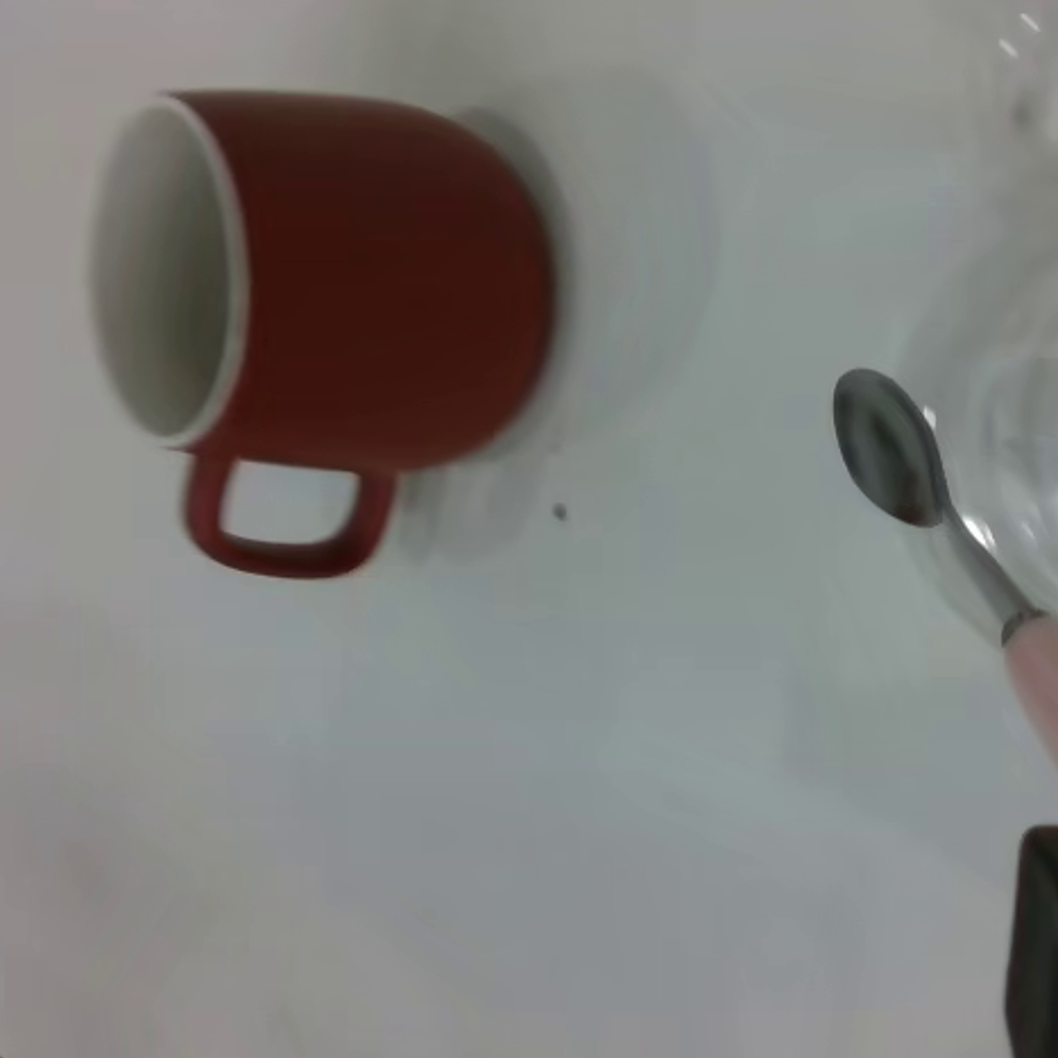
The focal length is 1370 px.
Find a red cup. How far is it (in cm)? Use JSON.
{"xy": [325, 268], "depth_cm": 29.5}
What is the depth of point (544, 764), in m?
0.368
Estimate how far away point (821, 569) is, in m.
0.297
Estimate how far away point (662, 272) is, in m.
0.320
